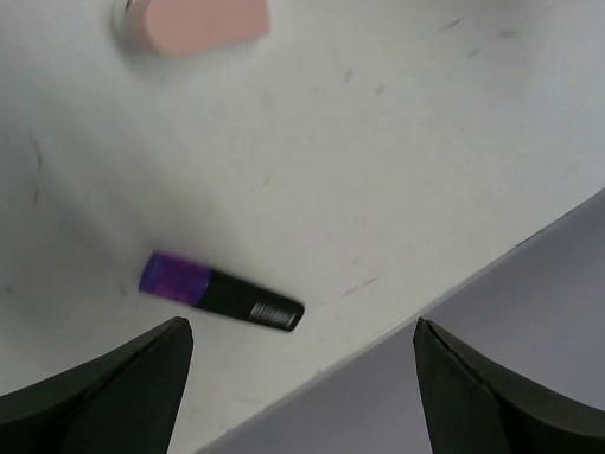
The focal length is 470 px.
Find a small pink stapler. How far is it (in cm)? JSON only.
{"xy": [196, 17], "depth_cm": 17.5}
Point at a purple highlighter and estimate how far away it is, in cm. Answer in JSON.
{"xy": [221, 291], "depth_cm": 27.3}
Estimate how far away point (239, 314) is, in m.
0.29
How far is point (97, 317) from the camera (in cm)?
26.6
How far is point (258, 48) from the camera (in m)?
0.23
